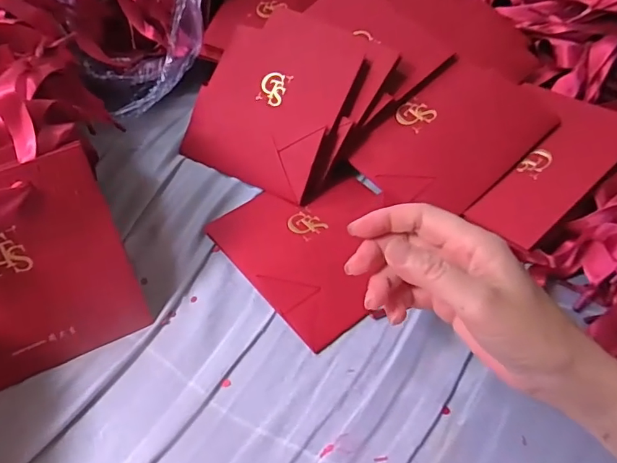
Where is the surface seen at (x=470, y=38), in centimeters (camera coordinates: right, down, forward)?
(14.4, -17.5, 44.2)

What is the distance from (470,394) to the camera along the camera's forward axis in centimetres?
32.1

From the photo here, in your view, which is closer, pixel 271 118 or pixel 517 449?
pixel 517 449

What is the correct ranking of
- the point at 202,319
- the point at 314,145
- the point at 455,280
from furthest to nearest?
the point at 314,145
the point at 202,319
the point at 455,280

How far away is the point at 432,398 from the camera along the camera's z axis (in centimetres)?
31.9

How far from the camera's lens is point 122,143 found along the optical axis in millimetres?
460

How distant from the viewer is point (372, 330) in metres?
0.35

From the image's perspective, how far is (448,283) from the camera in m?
0.26

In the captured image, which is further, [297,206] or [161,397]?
[297,206]

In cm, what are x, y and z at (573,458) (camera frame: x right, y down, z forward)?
(15.3, 13.2, 29.8)

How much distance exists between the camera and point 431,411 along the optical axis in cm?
31.4

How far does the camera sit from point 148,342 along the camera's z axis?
0.33 m

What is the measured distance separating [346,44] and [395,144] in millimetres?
99

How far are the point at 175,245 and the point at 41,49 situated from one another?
18.1 cm

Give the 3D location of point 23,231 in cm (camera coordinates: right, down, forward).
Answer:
(-18.1, 0.0, 28.4)

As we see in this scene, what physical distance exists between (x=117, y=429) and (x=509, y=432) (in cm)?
24.5

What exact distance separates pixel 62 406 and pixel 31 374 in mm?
35

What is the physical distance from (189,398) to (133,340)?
0.06 metres

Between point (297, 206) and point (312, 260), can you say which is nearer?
point (312, 260)

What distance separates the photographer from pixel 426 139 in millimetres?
417

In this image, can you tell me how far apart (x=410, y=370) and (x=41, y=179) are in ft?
0.89

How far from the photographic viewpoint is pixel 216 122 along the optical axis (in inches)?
17.31

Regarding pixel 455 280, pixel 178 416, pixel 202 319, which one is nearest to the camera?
pixel 455 280
